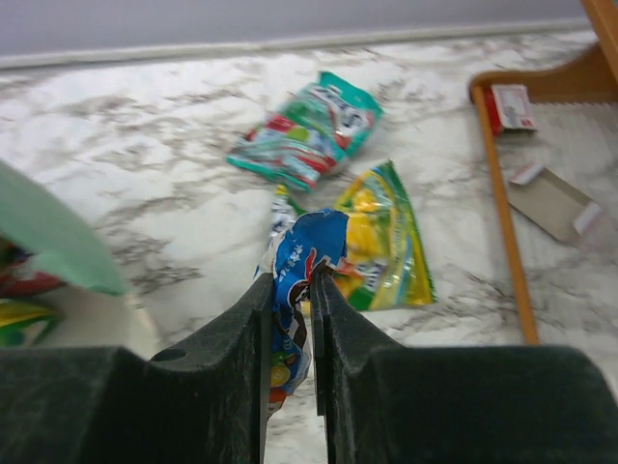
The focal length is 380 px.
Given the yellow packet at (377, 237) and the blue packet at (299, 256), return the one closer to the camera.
the blue packet
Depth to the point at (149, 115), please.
approx. 48.4 cm
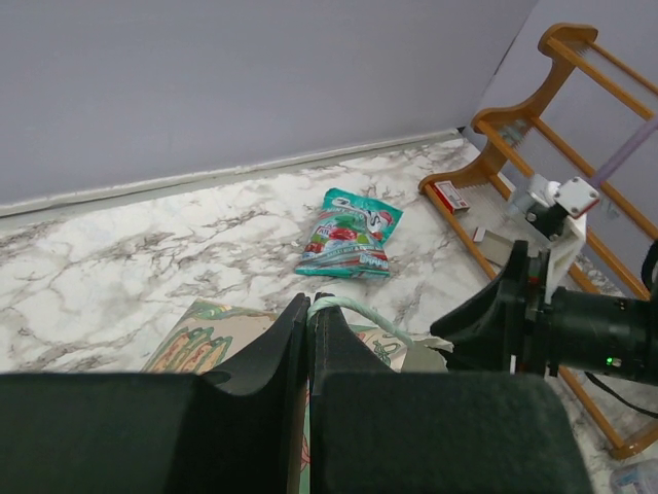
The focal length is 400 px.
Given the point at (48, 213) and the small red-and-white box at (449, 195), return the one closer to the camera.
the point at (48, 213)
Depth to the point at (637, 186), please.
approx. 68.2 cm
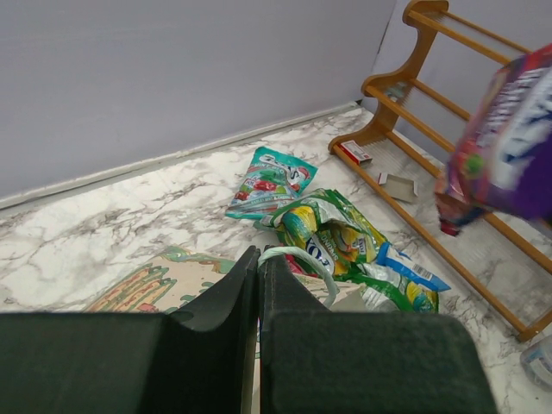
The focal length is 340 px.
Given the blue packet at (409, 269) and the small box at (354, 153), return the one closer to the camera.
the blue packet
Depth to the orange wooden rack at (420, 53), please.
approx. 66.0 cm
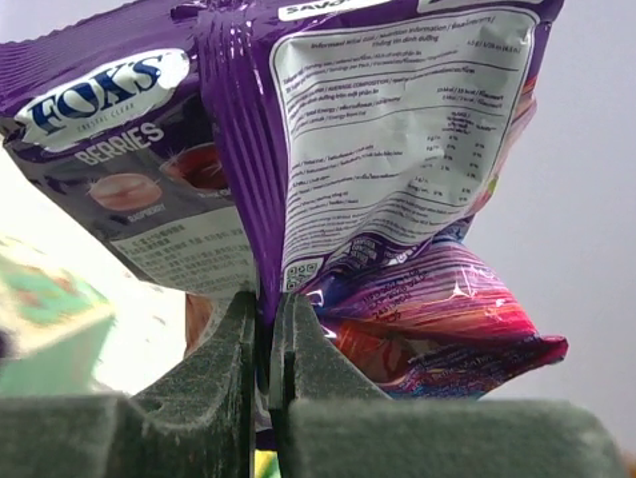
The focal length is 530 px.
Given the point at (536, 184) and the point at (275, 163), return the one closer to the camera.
the point at (275, 163)
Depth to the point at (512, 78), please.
approx. 11.6 cm
